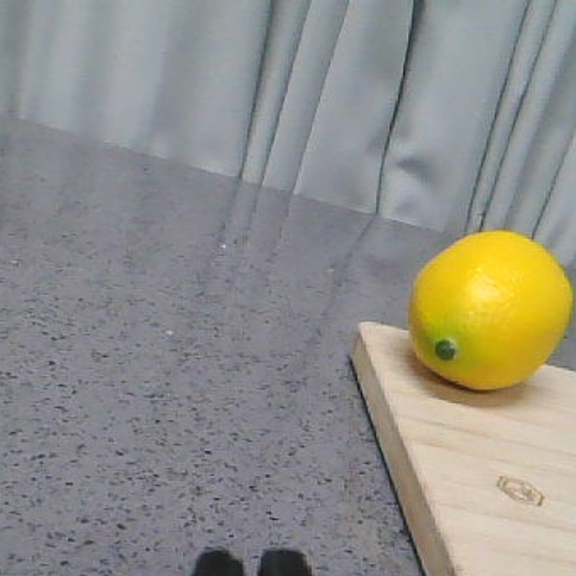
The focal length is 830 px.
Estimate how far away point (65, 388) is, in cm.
31.5
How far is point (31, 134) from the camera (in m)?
0.65
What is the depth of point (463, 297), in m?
0.34
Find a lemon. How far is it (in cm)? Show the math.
Position in the image: (492, 300)
Opposite edges: (431, 367), (547, 251)
Span in pixels = sqrt((547 - 431)^2 + (367 - 251)^2) = 164 px
Physical span ≈ 7.3 cm
Distance from the camera = focal length * physical span / span in pixels = 830 * 7.3 / 164 = 36.9 cm
